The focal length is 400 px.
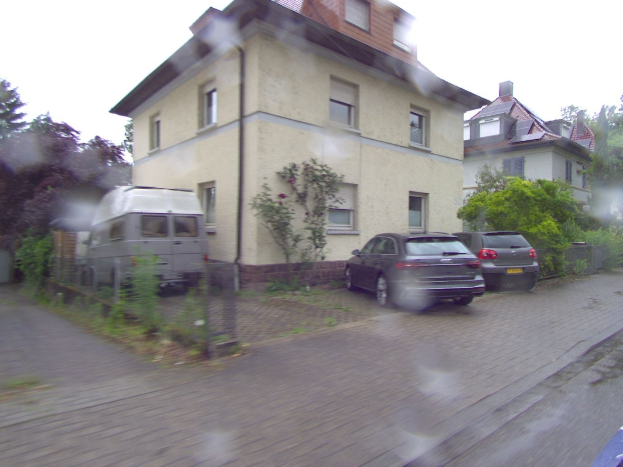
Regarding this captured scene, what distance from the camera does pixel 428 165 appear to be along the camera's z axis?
14013 millimetres

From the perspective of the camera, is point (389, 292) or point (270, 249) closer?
point (389, 292)

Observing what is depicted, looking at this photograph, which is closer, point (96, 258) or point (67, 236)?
point (96, 258)

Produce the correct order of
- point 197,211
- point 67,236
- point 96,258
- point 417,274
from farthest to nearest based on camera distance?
point 67,236 > point 197,211 > point 96,258 > point 417,274

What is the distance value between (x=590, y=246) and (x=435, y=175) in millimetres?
6739

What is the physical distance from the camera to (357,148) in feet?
38.4

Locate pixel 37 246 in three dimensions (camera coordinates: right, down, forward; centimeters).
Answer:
(-1090, 51, 1592)

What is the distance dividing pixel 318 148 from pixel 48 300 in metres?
11.5

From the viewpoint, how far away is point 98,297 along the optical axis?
8815 millimetres

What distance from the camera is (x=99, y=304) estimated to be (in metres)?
8.60

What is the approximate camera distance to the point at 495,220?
11.8 m

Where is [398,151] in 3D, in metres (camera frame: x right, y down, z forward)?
(2.86, -2.59, 12.94)

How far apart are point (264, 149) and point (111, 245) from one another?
4507 mm

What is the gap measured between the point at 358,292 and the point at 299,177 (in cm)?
322

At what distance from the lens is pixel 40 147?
19.0 m

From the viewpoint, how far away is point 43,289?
16625mm

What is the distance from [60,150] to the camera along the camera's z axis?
19941mm

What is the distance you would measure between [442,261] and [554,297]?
3839 mm

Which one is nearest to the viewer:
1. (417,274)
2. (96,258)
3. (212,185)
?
(417,274)

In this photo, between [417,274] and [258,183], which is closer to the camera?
[417,274]

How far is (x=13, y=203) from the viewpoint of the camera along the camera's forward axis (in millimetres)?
18777

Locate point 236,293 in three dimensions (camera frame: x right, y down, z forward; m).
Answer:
(-1.86, 1.44, 9.81)

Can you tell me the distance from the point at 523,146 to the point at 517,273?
17.0 meters
